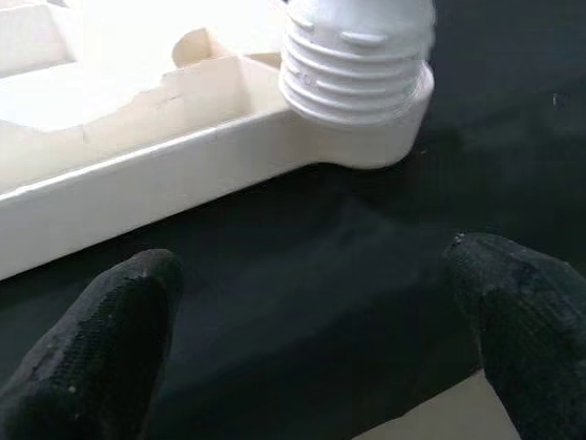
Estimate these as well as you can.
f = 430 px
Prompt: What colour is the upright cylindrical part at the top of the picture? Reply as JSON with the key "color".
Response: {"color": "white"}

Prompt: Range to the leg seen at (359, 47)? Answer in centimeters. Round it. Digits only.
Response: 14

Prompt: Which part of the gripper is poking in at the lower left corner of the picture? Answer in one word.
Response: Finger

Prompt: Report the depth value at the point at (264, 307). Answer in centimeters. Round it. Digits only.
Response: 16

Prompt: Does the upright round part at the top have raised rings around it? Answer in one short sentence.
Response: Yes, it has raised rings around it.

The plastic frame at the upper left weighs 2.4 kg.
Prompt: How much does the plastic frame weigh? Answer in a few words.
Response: It weighs 2.4 kg.

